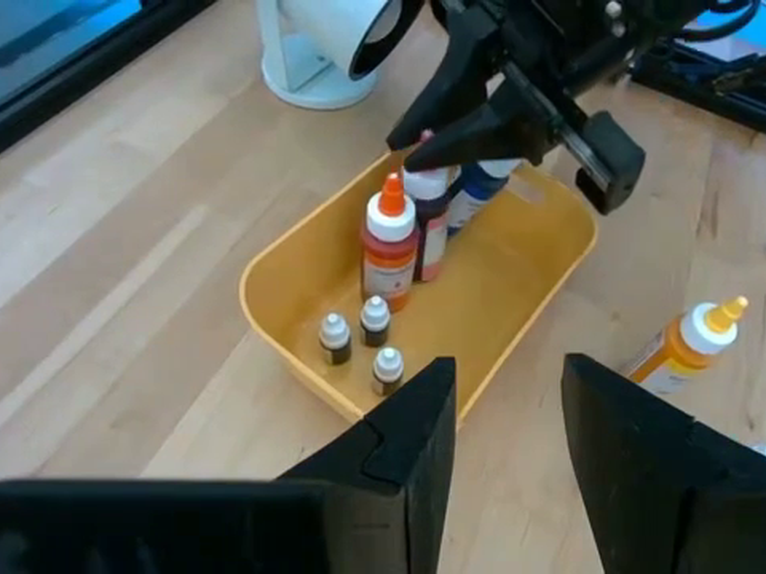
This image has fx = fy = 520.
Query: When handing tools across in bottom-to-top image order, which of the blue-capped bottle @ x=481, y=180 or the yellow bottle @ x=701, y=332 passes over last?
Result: the blue-capped bottle
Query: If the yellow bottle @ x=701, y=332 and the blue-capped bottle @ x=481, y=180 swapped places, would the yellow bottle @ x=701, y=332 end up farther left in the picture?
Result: yes
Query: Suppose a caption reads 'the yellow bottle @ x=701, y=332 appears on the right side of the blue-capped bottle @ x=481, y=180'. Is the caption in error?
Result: no
